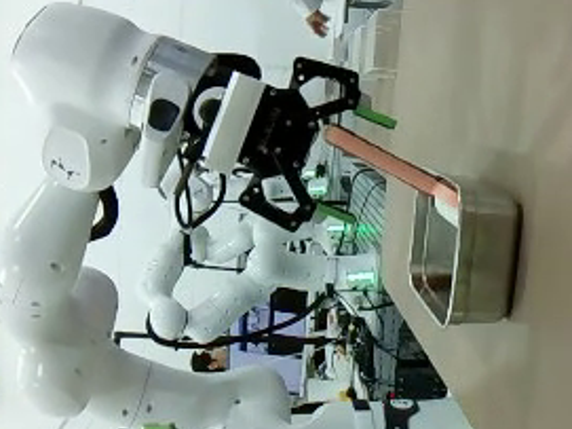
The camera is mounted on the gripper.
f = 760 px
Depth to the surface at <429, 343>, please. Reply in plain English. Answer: Maybe 900mm.
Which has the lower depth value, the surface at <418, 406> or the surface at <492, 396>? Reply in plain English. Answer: The surface at <492, 396>.
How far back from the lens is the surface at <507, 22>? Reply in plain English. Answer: I'd estimate 675mm.
